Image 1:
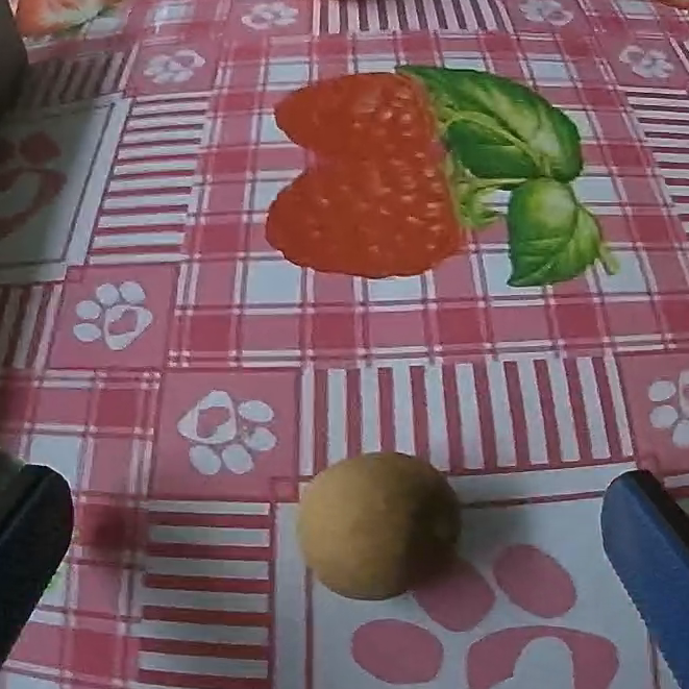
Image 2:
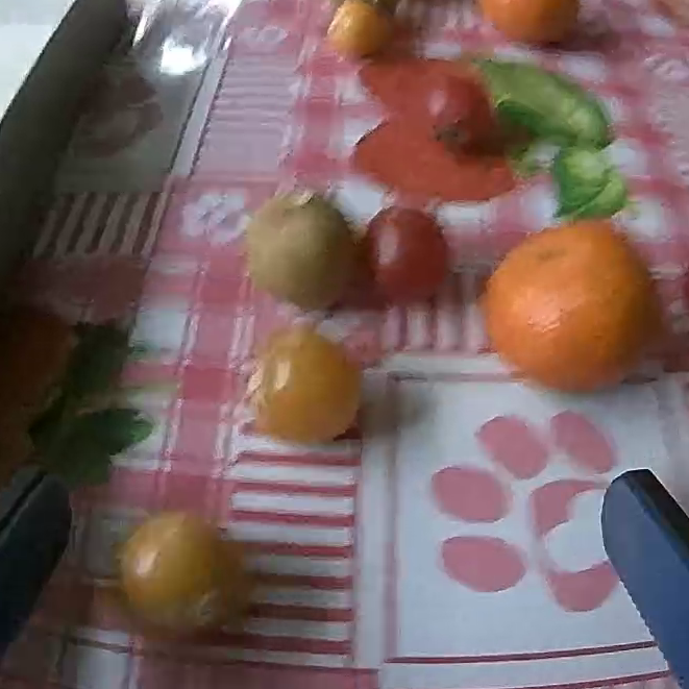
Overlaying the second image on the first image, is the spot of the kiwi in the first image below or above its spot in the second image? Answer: below
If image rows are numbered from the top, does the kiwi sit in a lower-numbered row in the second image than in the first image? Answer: yes
